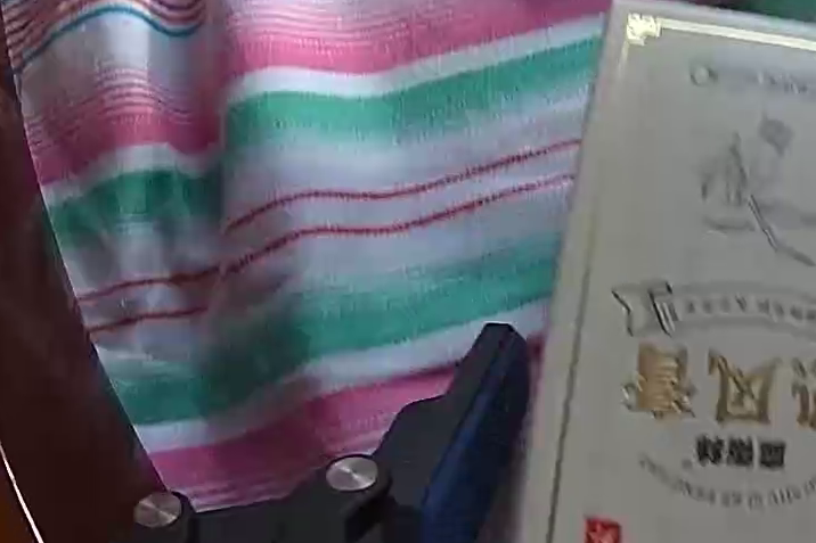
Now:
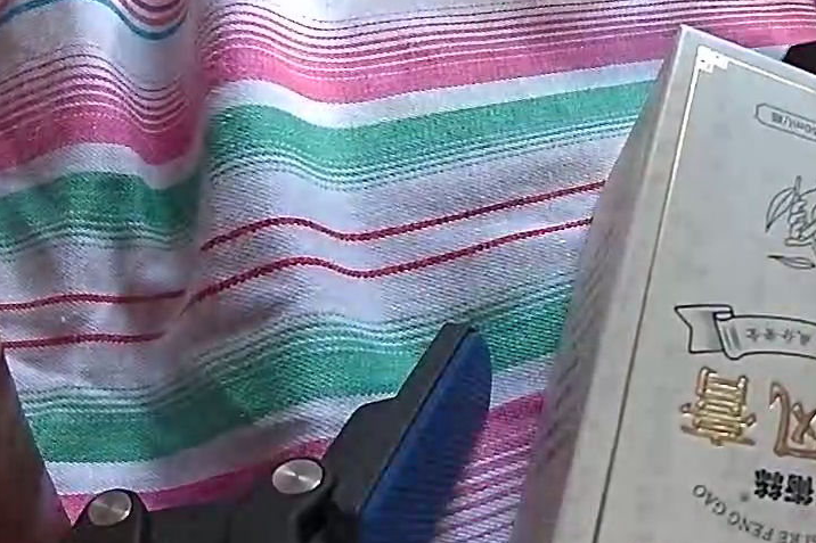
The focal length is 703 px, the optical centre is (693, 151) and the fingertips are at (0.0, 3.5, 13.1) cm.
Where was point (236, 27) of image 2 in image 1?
[249, 21]
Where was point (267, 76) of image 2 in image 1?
[281, 62]
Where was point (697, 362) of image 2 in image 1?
[636, 341]
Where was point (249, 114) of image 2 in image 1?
[266, 101]
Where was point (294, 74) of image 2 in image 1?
[307, 54]
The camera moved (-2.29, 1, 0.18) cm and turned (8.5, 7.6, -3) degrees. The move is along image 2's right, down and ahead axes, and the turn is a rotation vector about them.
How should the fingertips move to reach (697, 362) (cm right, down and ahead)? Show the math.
Same point in image 1: (636, 341)
Lens distortion: small
Corrected for the turn = (636, 341) rotated by (-8.5, -7.6, 3) degrees = (521, 458)
Parallax in x = 521 - 697 = -176 px
Pixels from centre = 521 - 693 = -172 px
Depth = (focal length · move right - pixels from centre · move ahead) / parallax = (703 · (-2.29) - (-172) · 0.18) / (-176) = (-1609.87 - (-30.96)) / (-176) = -1578.91 / (-176) = 9.0 cm
Right of the camera = (x - centre x) · depth / focal length = (697 - 693) · 9.0 / 703 = 0.1 cm
Down from the camera = (y - centre y) · depth / focal length = (362 - 151) · 9.0 / 703 = 2.7 cm
Offset = (right, down, depth) - fingertips = (0.1, 2.7, 9.0) - (0.0, 3.5, 13.1) = (0.1, -0.8, -4.1) cm
Is that point where the fingertips would close? maybe
